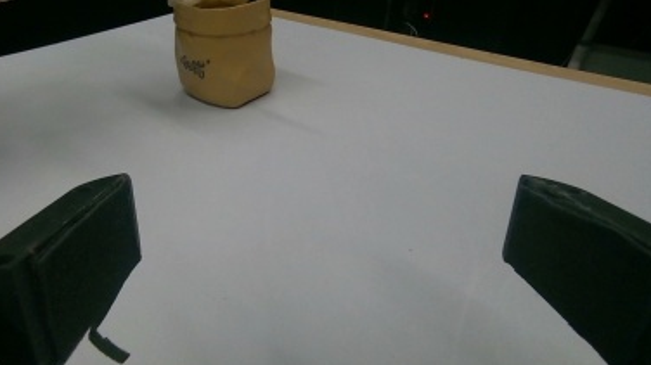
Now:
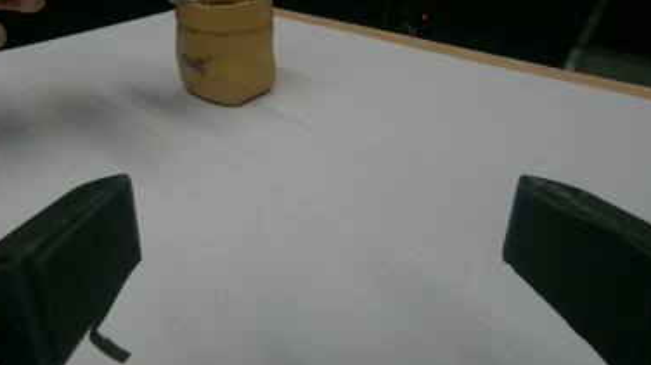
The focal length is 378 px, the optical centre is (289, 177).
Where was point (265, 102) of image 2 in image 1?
[264, 104]
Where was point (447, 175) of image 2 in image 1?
[446, 175]
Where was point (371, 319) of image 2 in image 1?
[369, 320]
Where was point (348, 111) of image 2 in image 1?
[348, 112]
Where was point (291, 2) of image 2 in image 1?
[290, 3]
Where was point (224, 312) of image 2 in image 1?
[221, 314]
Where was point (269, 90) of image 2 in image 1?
[268, 92]
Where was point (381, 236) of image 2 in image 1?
[380, 236]
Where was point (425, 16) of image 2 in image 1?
[426, 15]
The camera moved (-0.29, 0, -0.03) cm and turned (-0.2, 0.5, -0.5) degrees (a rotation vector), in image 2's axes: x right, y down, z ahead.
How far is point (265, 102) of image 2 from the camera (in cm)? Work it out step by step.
Match in image 1: (264, 104)
Lens distortion: small
Without the rotation = (264, 104) rotated by (0.2, -0.5, 0.5) degrees = (261, 102)
Parallax in x = 261 - 265 = -4 px, too small to triangulate
Depth by eye ≈ 30.8 cm
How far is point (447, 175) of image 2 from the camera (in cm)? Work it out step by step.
Match in image 1: (446, 175)
Lens distortion: small
Without the rotation = (446, 175) rotated by (0.2, -0.5, 0.5) degrees = (442, 175)
Parallax in x = 442 - 447 = -5 px, too small to triangulate
Depth by eye ≈ 22.8 cm
